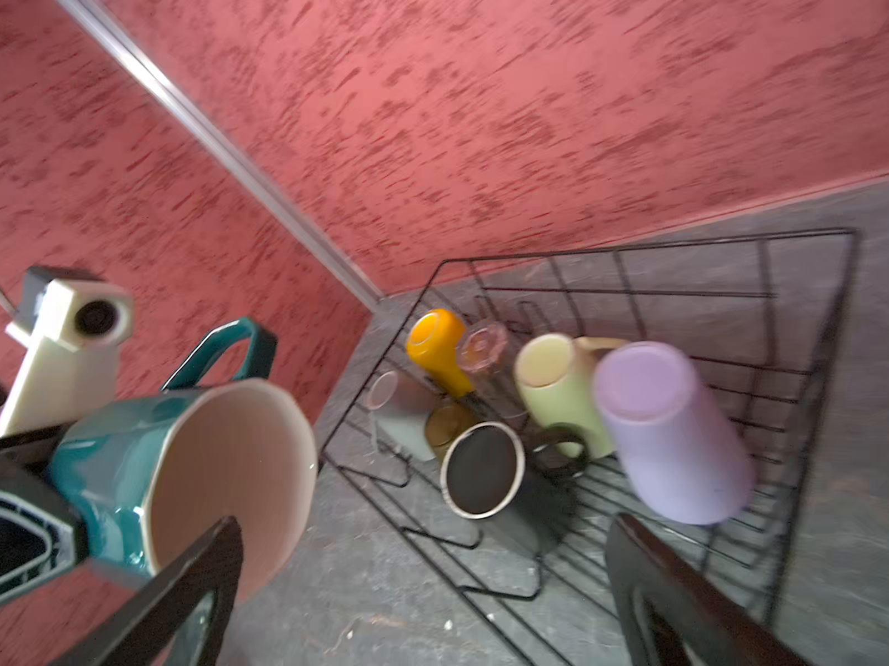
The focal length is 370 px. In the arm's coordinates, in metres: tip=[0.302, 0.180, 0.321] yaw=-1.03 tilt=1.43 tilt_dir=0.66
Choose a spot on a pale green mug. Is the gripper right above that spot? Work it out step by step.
Pale green mug: at (556, 386)
Spot straight below the gripper: below the picture
Offset right in the picture ≈ 0.008 m
Offset up in the picture ≈ 0.181 m
Picture right, in the arm's axes = (cos(yaw), sin(yaw)) = (cos(-1.03), sin(-1.03)) = (0.515, -0.857)
Picture up, in the arm's axes = (-sin(yaw), cos(yaw)) = (0.857, 0.515)
Move = offset right * picture right + offset up * picture up = 0.008 * (0.515, -0.857) + 0.181 * (0.857, 0.515) = (0.159, 0.086) m
Target = tip + move = (0.302, 0.180) + (0.159, 0.086) = (0.461, 0.266) m
Distance to move = sqrt(0.159^2 + 0.086^2) = 0.181 m
Lined up (within 0.02 m)? 0.181 >= 0.02, so no
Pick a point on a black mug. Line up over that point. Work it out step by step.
Black mug: at (484, 469)
Spot straight below the gripper: below the picture
Offset right in the picture ≈ -0.073 m
Offset up in the picture ≈ 0.141 m
Picture right, in the arm's axes = (cos(yaw), sin(yaw)) = (cos(-1.03), sin(-1.03)) = (0.515, -0.857)
Picture up, in the arm's axes = (-sin(yaw), cos(yaw)) = (0.857, 0.515)
Move = offset right * picture right + offset up * picture up = -0.073 * (0.515, -0.857) + 0.141 * (0.857, 0.515) = (0.083, 0.135) m
Target = tip + move = (0.302, 0.180) + (0.083, 0.135) = (0.385, 0.315) m
Distance to move = sqrt(0.083^2 + 0.135^2) = 0.158 m
Lined up before moving (within 0.02 m)? 0.158 >= 0.02, so no
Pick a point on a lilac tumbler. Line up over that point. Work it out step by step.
Lilac tumbler: at (671, 439)
Spot straight below the gripper: below the picture
Offset right in the picture ≈ 0.063 m
Offset up in the picture ≈ 0.102 m
Picture right, in the arm's axes = (cos(yaw), sin(yaw)) = (cos(-1.03), sin(-1.03)) = (0.515, -0.857)
Picture up, in the arm's axes = (-sin(yaw), cos(yaw)) = (0.857, 0.515)
Move = offset right * picture right + offset up * picture up = 0.063 * (0.515, -0.857) + 0.102 * (0.857, 0.515) = (0.120, -0.001) m
Target = tip + move = (0.302, 0.180) + (0.120, -0.001) = (0.422, 0.179) m
Distance to move = sqrt(0.120^2 + (-0.001)^2) = 0.120 m
Lined up before moving (within 0.02 m)? 0.120 >= 0.02, so no
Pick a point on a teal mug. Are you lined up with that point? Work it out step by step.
Teal mug: at (123, 461)
Spot straight below the gripper: below the picture
Offset right in the picture ≈ -0.098 m
Offset up in the picture ≈ 0.035 m
Picture right, in the arm's axes = (cos(yaw), sin(yaw)) = (cos(-1.03), sin(-1.03)) = (0.515, -0.857)
Picture up, in the arm's axes = (-sin(yaw), cos(yaw)) = (0.857, 0.515)
Move = offset right * picture right + offset up * picture up = -0.098 * (0.515, -0.857) + 0.035 * (0.857, 0.515) = (-0.020, 0.102) m
Target = tip + move = (0.302, 0.180) + (-0.020, 0.102) = (0.282, 0.282) m
Distance to move = sqrt((-0.020)^2 + 0.102^2) = 0.104 m
Lined up (within 0.02 m)? 0.104 >= 0.02, so no
